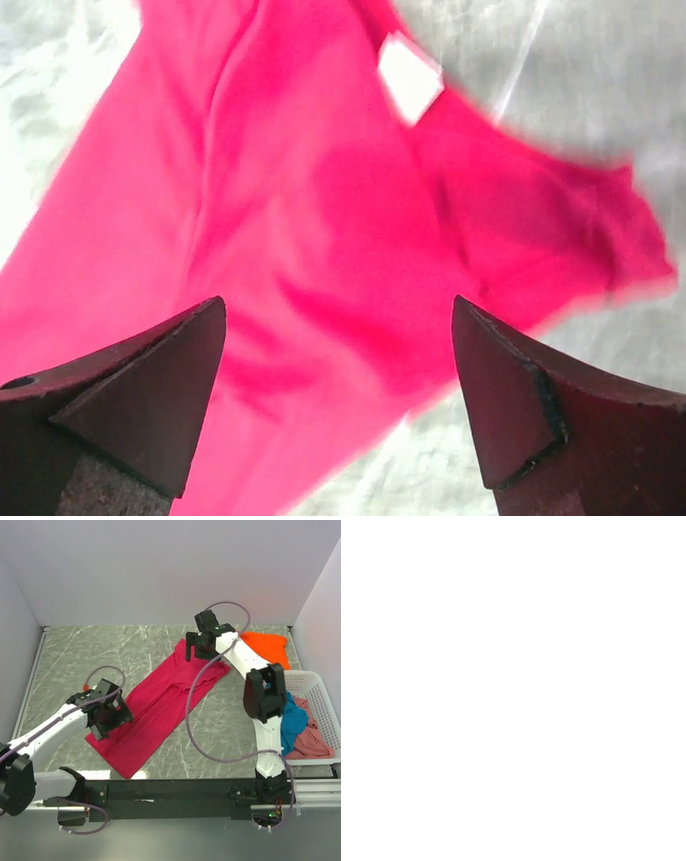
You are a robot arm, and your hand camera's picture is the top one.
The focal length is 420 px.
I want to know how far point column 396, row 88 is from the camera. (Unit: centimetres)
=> 17.7 centimetres, roughly.
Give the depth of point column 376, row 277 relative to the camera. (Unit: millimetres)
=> The camera is 212 millimetres from point column 376, row 277.
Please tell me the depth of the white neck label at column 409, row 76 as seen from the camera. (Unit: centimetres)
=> The camera is 17.4 centimetres from the white neck label at column 409, row 76.
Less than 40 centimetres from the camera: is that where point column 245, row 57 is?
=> Yep
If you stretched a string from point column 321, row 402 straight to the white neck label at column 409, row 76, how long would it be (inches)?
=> Roughly 7.1 inches in a straight line.
